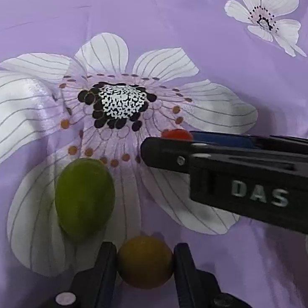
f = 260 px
[INFO] the purple cloth at (21, 16) or the small orange-brown round fruit at (144, 262) in front: the small orange-brown round fruit
[INFO] pixel (195, 49) camera depth: 290 millimeters
[INFO] closer one (the green oval fruit at (84, 203), pixel (282, 282)): the green oval fruit at (84, 203)
